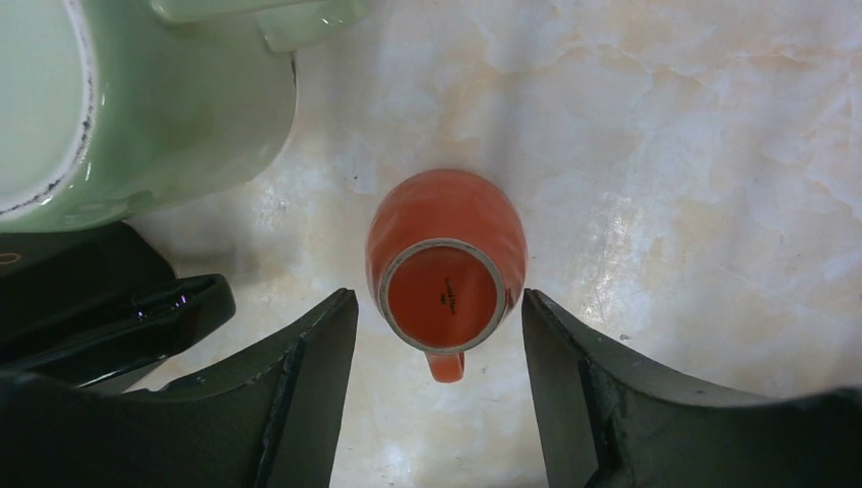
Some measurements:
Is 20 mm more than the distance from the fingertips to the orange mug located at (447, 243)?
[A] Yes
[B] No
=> [B]
